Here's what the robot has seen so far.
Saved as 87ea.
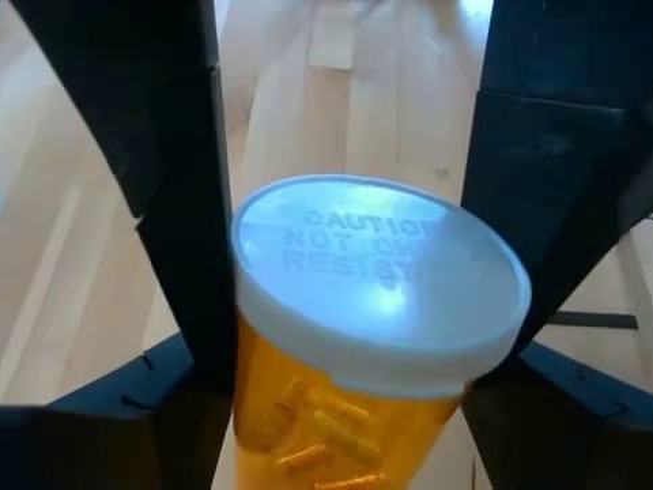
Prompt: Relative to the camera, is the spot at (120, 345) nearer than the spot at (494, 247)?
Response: no

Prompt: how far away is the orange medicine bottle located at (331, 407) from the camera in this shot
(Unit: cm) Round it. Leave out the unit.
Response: 7

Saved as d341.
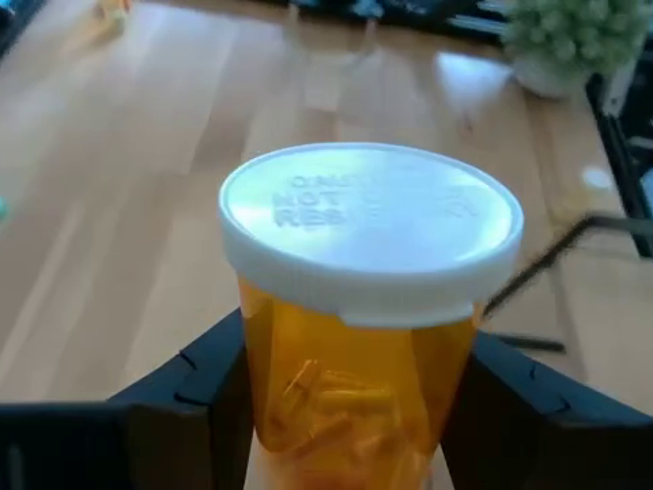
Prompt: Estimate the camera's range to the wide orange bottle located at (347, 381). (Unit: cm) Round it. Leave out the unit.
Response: 8

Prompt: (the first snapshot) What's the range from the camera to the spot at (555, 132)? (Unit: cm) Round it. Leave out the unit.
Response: 7

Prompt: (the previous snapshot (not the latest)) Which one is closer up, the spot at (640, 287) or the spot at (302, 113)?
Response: spot at (640, 287)

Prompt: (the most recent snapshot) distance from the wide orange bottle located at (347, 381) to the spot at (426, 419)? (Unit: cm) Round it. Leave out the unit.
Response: 2

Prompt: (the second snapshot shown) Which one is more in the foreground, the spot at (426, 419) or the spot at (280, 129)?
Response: spot at (426, 419)

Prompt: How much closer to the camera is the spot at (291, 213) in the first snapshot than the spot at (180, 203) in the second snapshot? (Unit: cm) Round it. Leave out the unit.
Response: 34

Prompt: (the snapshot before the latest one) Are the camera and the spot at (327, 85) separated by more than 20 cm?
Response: yes

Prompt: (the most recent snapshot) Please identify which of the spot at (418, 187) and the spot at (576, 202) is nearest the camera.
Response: spot at (418, 187)

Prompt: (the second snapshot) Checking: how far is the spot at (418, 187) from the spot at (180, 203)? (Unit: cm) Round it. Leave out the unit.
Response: 37

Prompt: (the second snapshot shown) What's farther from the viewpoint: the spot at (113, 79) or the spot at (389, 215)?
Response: spot at (113, 79)

